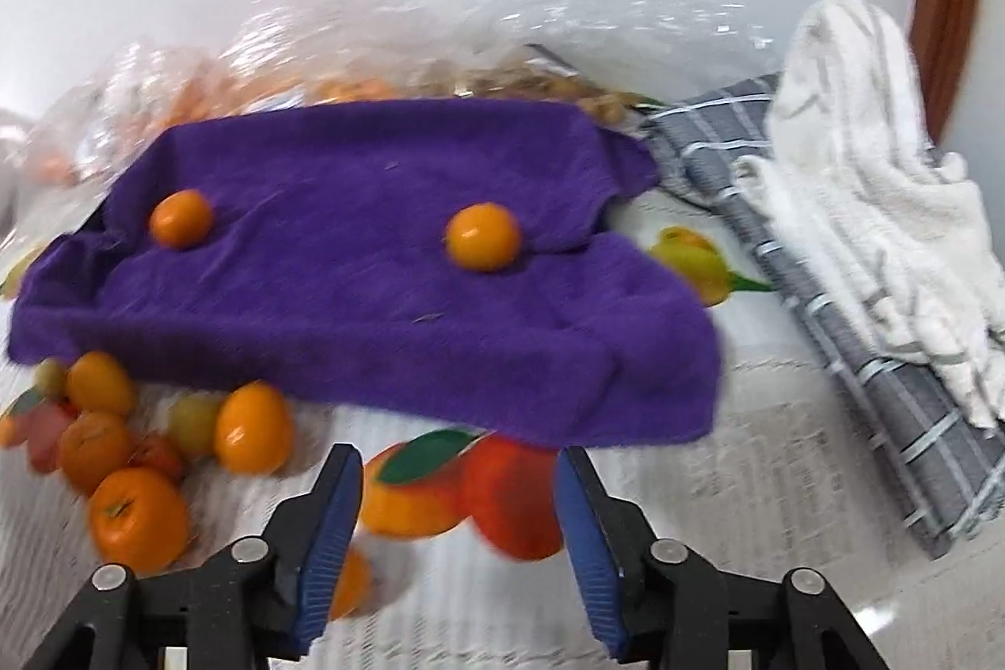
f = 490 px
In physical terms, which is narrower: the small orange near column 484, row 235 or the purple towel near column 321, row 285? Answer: the small orange
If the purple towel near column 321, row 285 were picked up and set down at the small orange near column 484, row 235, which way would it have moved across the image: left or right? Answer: right
